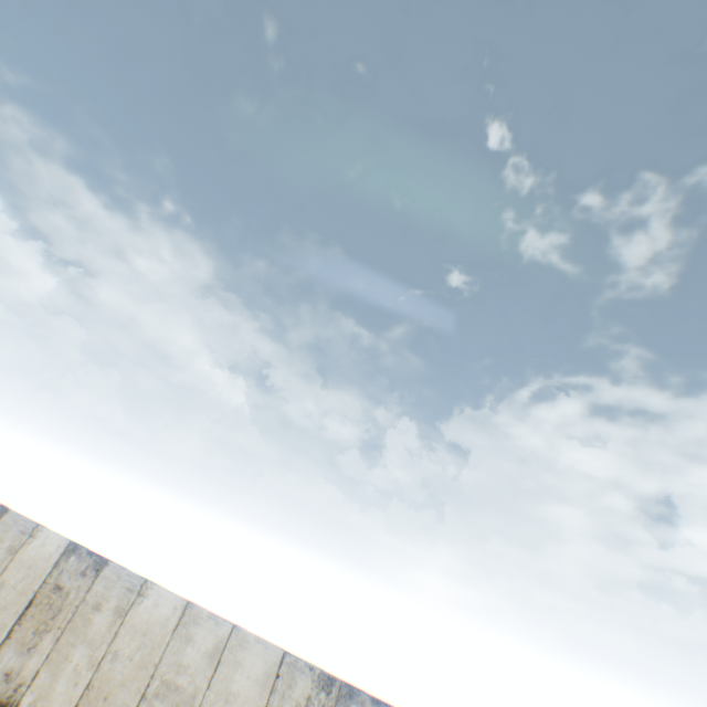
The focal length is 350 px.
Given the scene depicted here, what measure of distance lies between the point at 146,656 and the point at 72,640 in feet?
6.03

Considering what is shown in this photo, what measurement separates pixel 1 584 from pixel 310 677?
787 centimetres

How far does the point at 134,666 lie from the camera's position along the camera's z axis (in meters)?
7.25

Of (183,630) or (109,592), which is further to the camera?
(109,592)

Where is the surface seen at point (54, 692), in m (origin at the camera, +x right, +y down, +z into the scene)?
(-6.08, 6.88, 7.19)

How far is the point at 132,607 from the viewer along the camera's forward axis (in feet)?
25.8

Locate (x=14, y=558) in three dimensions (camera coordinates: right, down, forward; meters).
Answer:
(-8.45, 5.11, 8.82)

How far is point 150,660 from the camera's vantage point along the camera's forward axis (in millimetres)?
7273

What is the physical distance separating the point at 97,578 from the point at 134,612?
1.34 metres

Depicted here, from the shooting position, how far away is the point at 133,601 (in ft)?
26.0

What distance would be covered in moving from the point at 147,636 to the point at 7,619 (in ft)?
11.7

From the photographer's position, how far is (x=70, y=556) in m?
8.67

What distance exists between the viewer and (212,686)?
272 inches

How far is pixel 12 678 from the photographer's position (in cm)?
741

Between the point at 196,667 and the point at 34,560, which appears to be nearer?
the point at 196,667

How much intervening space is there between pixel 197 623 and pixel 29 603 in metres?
4.24

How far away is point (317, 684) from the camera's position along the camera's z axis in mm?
6707

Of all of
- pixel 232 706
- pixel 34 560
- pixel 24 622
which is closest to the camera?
pixel 232 706

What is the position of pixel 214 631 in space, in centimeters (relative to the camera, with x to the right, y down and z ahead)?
(-290, 582, 740)

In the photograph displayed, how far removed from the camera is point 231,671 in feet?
23.0

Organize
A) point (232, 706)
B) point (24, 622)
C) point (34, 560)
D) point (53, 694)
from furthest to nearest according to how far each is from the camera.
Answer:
point (34, 560) → point (24, 622) → point (53, 694) → point (232, 706)

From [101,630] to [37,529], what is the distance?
11.2ft

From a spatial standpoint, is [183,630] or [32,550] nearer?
[183,630]
